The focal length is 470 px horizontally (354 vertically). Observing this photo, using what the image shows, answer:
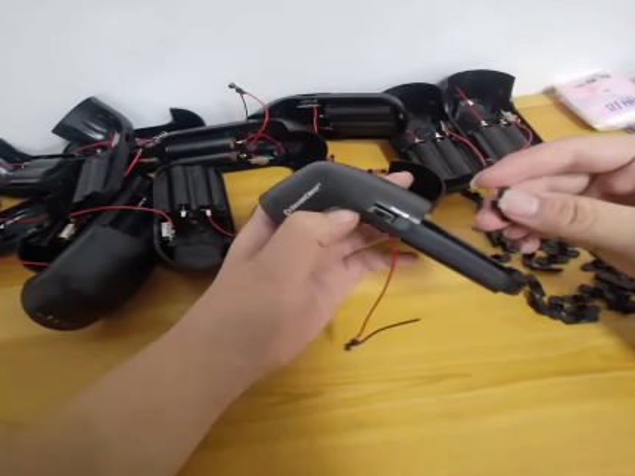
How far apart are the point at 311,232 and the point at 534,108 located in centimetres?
34.3

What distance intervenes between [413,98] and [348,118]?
0.067 metres

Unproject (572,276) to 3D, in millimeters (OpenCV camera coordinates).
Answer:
(167, 32, 320)

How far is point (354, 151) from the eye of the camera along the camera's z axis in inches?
16.16

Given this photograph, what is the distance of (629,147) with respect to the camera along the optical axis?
0.196m

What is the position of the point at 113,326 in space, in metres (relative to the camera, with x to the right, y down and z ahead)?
(-0.142, 0.079, 0.338)

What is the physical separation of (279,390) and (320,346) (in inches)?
1.62

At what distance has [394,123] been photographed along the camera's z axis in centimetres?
37.2

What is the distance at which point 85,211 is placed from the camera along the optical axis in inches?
13.41

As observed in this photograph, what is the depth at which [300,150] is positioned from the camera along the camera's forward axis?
0.413m

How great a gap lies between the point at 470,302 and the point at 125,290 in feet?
0.755

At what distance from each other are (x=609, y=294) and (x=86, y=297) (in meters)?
0.330

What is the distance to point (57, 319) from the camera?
302mm

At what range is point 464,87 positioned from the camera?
0.413 m

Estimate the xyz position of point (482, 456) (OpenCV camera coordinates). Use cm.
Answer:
(8.3, 14.4, 26.2)

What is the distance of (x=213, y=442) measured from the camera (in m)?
0.279

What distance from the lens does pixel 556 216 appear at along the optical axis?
192mm
